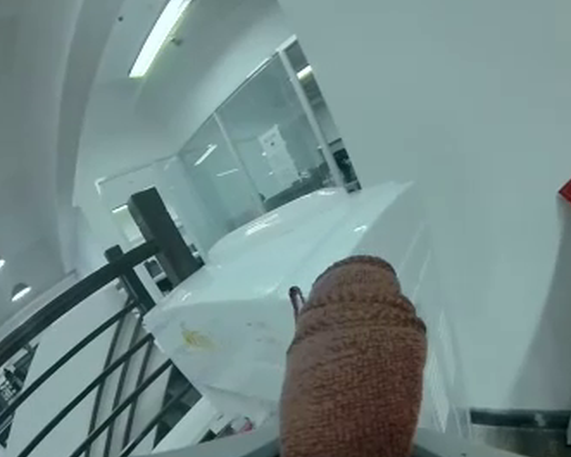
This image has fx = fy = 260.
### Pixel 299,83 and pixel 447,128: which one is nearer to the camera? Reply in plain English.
It looks like pixel 447,128 is nearer.

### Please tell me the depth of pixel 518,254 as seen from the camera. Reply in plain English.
37.8 centimetres, roughly.

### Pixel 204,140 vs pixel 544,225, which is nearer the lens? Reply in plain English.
Pixel 544,225 is closer.

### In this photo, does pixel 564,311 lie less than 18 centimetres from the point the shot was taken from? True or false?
False.

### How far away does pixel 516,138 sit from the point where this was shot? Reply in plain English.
33.7 centimetres, roughly.

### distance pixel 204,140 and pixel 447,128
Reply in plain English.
roughly 394.0 centimetres

